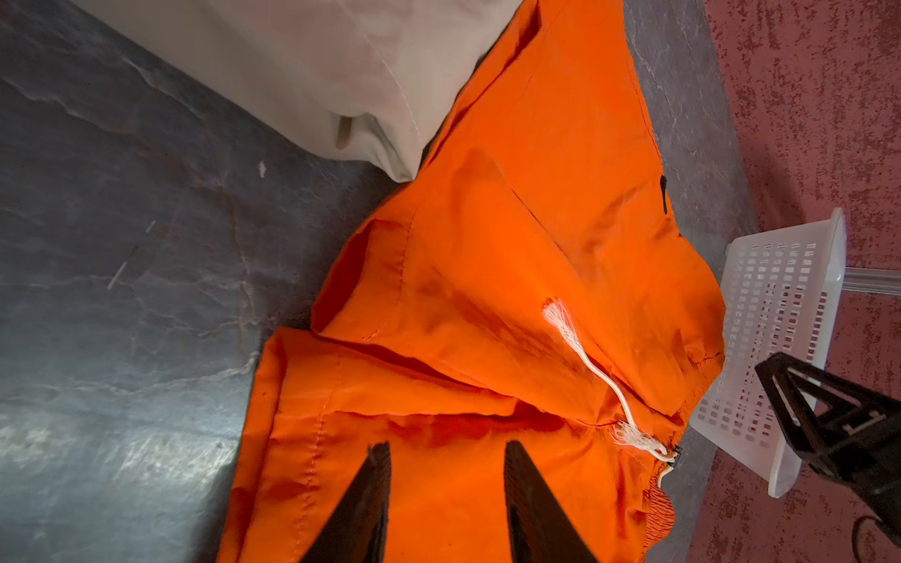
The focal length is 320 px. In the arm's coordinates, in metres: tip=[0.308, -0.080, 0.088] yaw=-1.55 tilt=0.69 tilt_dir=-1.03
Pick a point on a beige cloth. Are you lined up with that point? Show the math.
Beige cloth: at (352, 73)
Spot straight below the gripper: (363, 382)
Gap right in the image ≈ -0.010 m
Gap up in the image ≈ 0.112 m
Image right, in the arm's axes = (cos(yaw), sin(yaw)) = (cos(-1.55), sin(-1.55)) = (0.021, -1.000)
Image up, in the arm's axes = (-sin(yaw), cos(yaw)) = (1.000, 0.021)
Move = gap right × image right + gap up × image up = -0.010 × (0.021, -1.000) + 0.112 × (1.000, 0.021) = (0.112, 0.012) m
Target = tip + move = (0.308, -0.080) + (0.112, 0.012) = (0.420, -0.068) m
Distance to move = √(0.112² + 0.012²) = 0.113 m
Lined up (within 0.02 m)? 0.113 ≥ 0.02, so no
